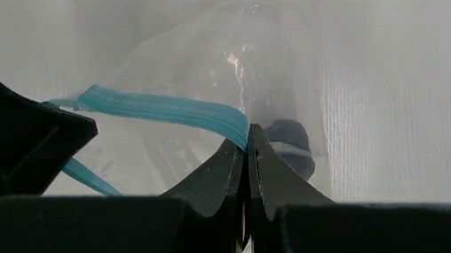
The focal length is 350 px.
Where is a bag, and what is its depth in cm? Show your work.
Pixel: (236, 65)
Edge pixels: (79, 96), (320, 96)
Apparent size = 320 - 79 = 241 px
Actual size ~ 22.1 cm
Depth = focal length * actual size / apparent size = 350 * 22.1 / 241 = 32.1 cm
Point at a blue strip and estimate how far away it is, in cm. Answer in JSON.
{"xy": [89, 176], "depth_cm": 31.5}
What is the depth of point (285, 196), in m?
0.077
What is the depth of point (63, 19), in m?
0.320
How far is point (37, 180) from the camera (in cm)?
19.5
